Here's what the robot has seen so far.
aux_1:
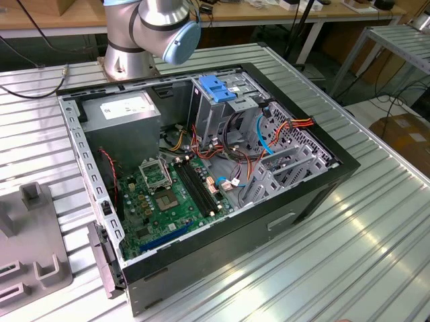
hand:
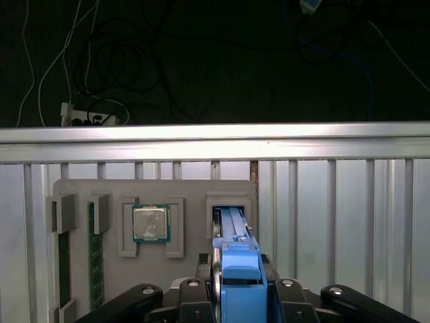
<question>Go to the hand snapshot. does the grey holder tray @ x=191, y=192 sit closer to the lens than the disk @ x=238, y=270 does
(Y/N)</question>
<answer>N.</answer>
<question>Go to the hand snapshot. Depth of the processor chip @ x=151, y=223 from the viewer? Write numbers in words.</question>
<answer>Twenty-six centimetres.</answer>
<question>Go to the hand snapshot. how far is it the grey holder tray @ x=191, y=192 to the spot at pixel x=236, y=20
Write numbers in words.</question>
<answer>One hundred four centimetres.</answer>
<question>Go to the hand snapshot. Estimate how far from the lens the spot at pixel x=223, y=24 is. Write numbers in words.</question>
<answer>One hundred nine centimetres.</answer>
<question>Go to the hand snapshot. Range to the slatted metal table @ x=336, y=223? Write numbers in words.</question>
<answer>Twenty-eight centimetres.</answer>
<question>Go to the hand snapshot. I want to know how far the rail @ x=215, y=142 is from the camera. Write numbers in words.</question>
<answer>Twenty-eight centimetres.</answer>
